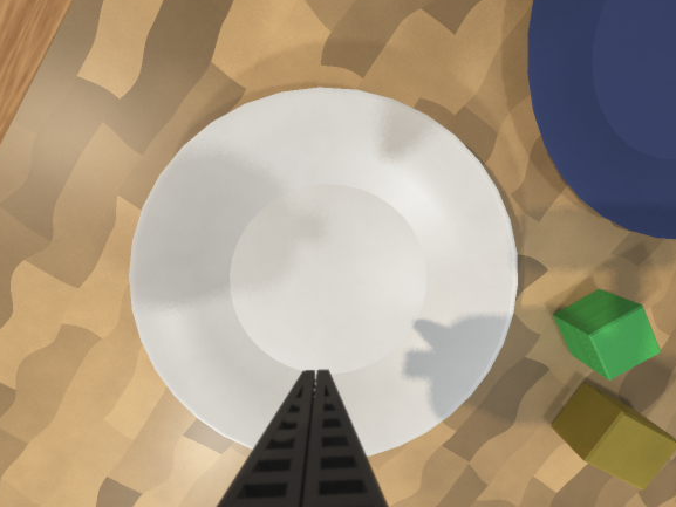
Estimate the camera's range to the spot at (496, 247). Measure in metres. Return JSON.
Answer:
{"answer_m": 0.177}
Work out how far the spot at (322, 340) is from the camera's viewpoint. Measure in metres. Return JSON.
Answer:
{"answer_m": 0.199}
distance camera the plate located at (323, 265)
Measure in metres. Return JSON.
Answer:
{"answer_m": 0.192}
